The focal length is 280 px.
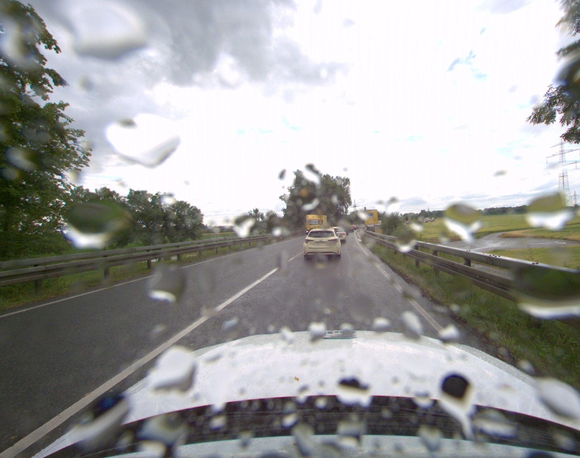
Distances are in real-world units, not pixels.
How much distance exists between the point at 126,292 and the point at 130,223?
41137mm

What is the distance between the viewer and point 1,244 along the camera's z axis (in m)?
10.8

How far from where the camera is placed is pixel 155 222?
43.6 m

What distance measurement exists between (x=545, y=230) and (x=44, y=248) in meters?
92.3

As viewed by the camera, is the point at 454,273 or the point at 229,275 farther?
the point at 229,275

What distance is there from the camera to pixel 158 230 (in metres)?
44.0

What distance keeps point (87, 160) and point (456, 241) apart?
67.8 metres

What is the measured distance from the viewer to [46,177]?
9.29 meters

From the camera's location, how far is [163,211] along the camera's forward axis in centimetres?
4637

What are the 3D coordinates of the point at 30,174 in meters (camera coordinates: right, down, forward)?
(-8.14, -1.72, 10.26)

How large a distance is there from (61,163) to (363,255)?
12.1 meters

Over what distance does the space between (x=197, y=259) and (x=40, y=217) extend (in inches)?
226

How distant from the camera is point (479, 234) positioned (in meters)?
67.7

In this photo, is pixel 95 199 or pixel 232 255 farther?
pixel 95 199

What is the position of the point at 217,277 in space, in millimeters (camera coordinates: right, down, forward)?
(-2148, 1480, 9211)

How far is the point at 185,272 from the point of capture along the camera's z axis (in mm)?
10461

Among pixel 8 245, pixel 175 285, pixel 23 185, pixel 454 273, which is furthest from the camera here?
pixel 8 245

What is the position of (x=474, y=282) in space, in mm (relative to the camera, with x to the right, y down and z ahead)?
(3280, 943, 4581)

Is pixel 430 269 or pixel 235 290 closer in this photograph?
pixel 235 290

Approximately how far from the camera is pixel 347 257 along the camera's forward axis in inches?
511

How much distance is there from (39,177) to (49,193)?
1.82ft

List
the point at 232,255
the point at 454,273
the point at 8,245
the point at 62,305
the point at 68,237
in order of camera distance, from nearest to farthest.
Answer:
the point at 454,273 → the point at 62,305 → the point at 8,245 → the point at 68,237 → the point at 232,255

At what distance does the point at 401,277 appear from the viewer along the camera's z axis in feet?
25.5
